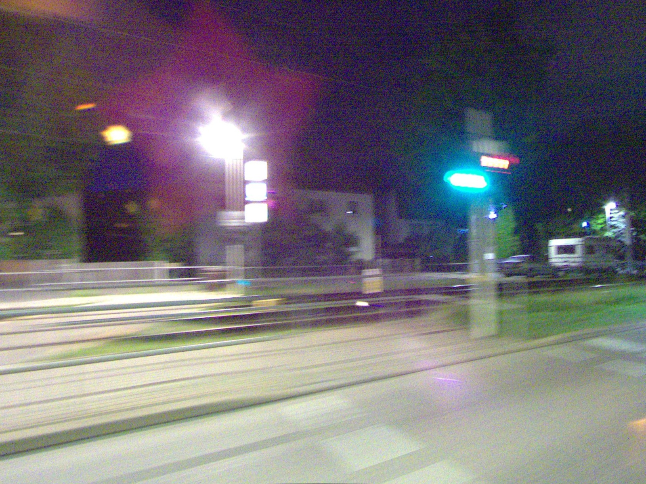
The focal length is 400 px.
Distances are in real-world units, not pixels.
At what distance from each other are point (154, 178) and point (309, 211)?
13.3 meters

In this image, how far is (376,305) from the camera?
9.62 metres

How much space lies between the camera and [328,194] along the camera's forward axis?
33.3 metres

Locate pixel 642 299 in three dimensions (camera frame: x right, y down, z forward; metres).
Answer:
(8.38, 1.45, 10.43)

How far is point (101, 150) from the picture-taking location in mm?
18082

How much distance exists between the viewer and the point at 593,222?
45173 millimetres

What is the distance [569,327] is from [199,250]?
80.6 ft

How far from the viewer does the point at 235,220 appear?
45.3 ft

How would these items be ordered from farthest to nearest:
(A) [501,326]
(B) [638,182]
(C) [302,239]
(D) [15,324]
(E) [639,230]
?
1. (E) [639,230]
2. (B) [638,182]
3. (C) [302,239]
4. (D) [15,324]
5. (A) [501,326]

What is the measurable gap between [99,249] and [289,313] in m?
32.6

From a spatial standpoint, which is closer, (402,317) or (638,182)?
(402,317)

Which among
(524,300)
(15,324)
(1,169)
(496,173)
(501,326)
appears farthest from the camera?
(1,169)

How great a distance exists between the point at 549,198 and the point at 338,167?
19506mm

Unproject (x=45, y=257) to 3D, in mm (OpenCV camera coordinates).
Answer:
(-11961, 647, 17116)

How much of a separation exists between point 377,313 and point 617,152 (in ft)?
125

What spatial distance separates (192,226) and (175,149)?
11.8 metres

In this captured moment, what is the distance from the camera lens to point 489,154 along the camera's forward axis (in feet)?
21.0

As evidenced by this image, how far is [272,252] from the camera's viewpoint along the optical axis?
2931cm

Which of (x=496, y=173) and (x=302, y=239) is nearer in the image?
(x=496, y=173)

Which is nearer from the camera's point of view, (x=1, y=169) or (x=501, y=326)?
(x=501, y=326)

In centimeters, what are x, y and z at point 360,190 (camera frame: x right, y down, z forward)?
(332, -435, 3506)

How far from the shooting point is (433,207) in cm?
4457

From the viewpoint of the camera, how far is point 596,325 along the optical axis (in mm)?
7097
